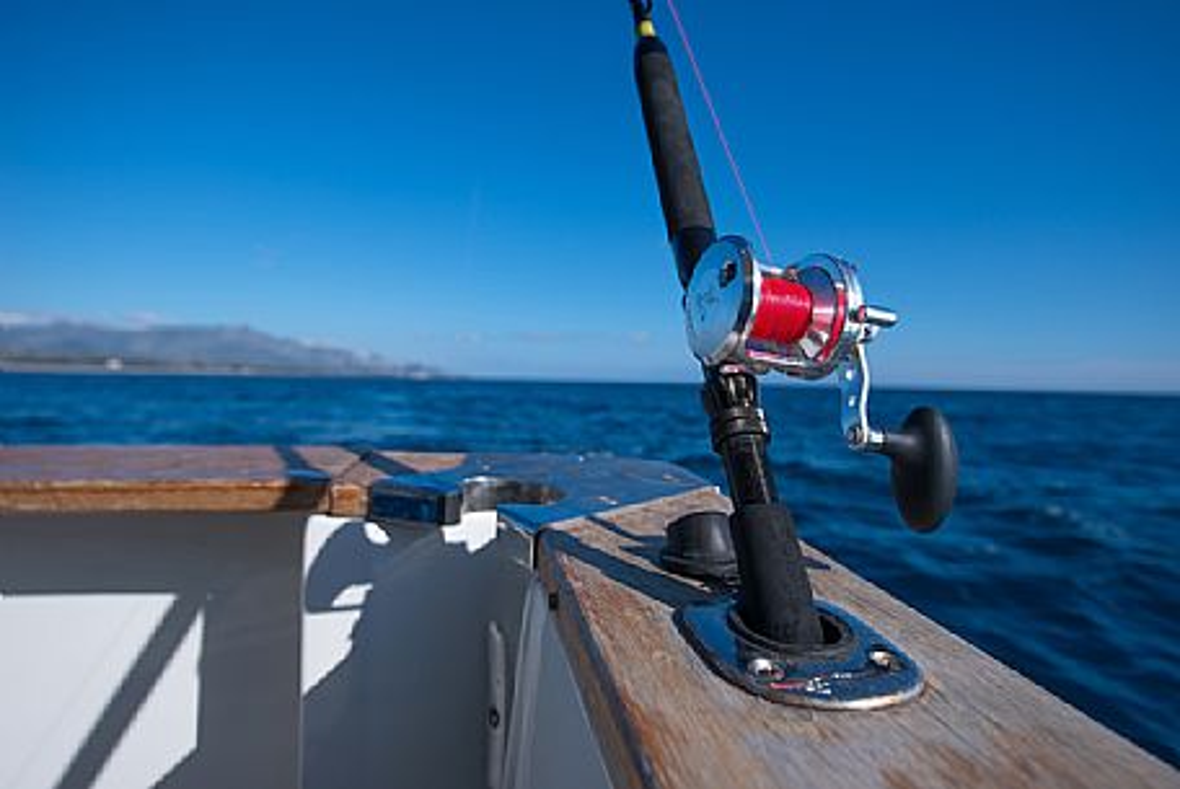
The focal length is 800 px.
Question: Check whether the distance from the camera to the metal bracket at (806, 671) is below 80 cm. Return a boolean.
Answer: true

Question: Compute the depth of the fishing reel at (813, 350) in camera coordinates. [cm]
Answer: 36.7

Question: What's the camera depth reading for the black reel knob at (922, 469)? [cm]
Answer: 35.6

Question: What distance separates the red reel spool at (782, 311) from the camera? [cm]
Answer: 35.1

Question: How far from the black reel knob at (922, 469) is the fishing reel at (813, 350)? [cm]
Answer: 7.1

